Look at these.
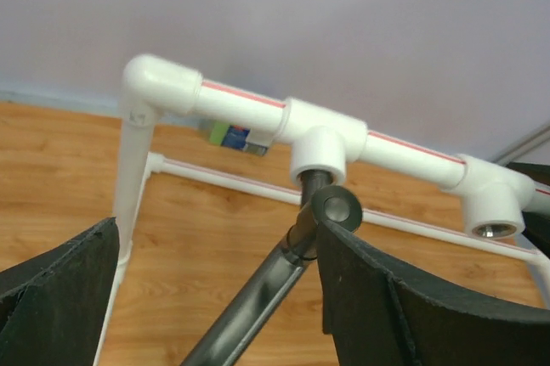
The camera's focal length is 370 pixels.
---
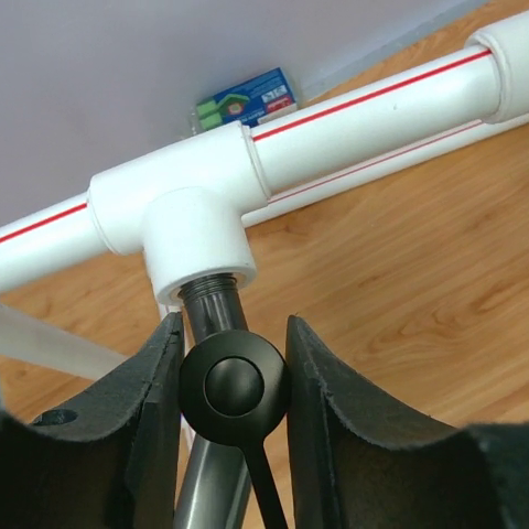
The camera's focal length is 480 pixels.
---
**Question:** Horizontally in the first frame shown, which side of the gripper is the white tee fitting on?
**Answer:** right

